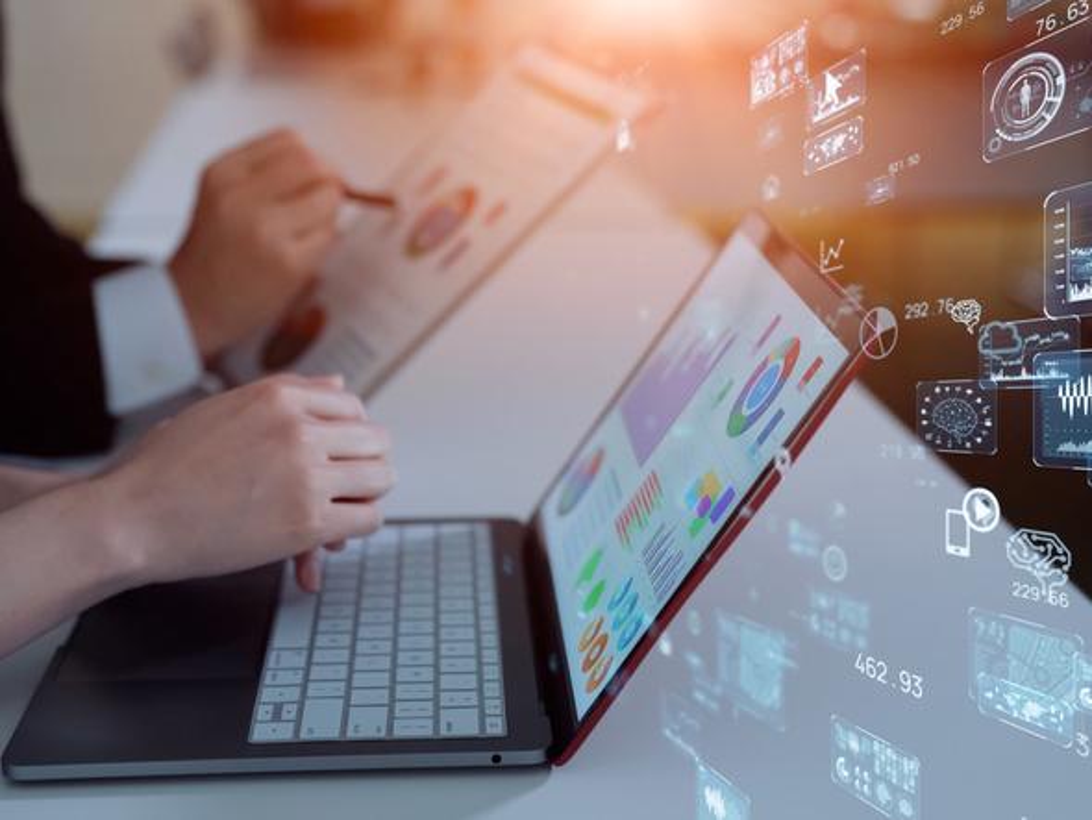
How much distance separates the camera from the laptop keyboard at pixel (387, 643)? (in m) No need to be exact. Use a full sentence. The image puts the laptop keyboard at pixel (387, 643) at a depth of 0.73m.
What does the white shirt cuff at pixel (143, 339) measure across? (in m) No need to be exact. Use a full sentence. The white shirt cuff at pixel (143, 339) is roughly 0.06m across.
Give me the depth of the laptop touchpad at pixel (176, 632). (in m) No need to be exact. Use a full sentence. The image puts the laptop touchpad at pixel (176, 632) at a depth of 0.75m.
